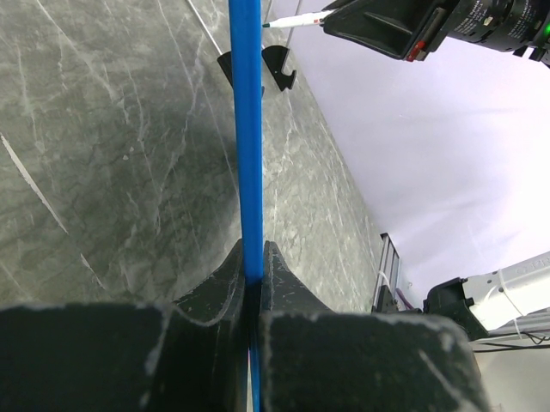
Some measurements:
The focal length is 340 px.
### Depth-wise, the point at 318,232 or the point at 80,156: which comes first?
the point at 80,156

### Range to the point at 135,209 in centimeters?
around 23.9 centimeters

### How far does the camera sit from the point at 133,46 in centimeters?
around 29.4 centimeters

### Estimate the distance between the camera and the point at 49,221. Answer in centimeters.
around 18.9 centimeters

